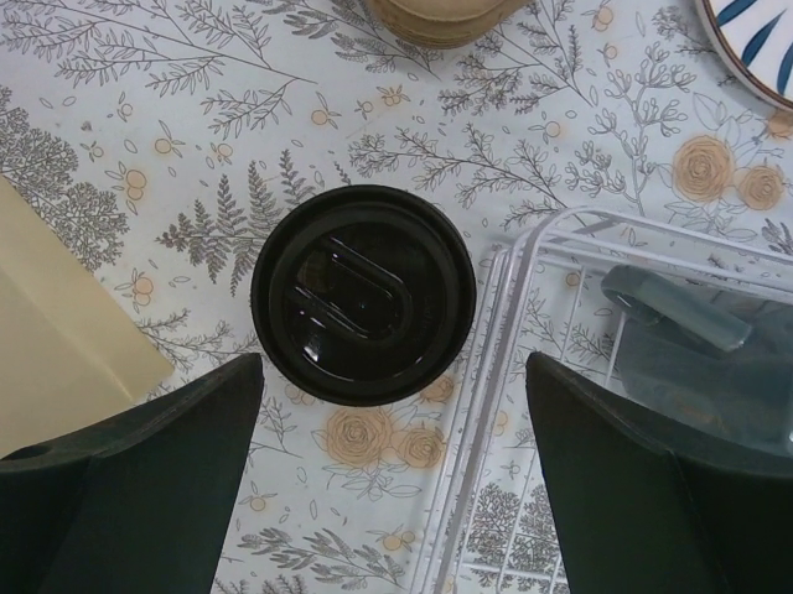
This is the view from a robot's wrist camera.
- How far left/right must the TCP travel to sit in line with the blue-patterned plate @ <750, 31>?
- Centering the tool tip on the blue-patterned plate calls for a sideways translation of 20 cm to the right.
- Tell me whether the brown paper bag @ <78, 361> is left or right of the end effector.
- With the gripper as reference, the brown paper bag sits to the left.
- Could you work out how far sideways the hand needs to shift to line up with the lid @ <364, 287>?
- The off-center distance of the lid @ <364, 287> from the gripper centerline is 1 cm to the left.
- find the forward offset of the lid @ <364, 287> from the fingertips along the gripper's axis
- The forward offset of the lid @ <364, 287> from the gripper's fingertips along the gripper's axis is 4 cm.
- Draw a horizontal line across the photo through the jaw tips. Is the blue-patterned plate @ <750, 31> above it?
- Yes.
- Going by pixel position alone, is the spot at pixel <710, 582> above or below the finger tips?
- In the picture, the spot at pixel <710, 582> is below the finger tips.
